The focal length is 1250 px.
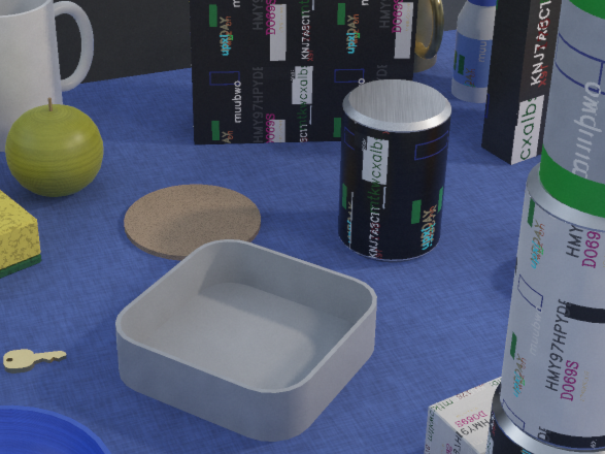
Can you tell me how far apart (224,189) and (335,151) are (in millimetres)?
111

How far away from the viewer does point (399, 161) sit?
0.831 metres

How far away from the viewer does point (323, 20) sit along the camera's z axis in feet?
3.182

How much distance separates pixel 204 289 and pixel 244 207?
10.6cm

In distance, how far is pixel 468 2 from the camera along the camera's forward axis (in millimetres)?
1063

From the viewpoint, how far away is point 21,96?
98.1 centimetres

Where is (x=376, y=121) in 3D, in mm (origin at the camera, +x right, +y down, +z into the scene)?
(49, -69, 823)

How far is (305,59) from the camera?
986 mm

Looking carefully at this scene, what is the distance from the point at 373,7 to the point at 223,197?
0.188 meters

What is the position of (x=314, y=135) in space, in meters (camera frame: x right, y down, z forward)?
(0.010, -0.074, 1.023)

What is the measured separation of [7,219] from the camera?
85.2 centimetres

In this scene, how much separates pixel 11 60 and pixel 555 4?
41.5 centimetres

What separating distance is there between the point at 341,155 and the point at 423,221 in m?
0.072

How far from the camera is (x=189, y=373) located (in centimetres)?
72.4

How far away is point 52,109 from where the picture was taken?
36.25 inches

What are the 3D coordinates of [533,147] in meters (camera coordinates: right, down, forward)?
(0.186, -0.064, 1.005)

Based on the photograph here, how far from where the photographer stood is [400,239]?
86.4 centimetres

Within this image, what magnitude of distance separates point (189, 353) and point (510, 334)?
11.18 inches
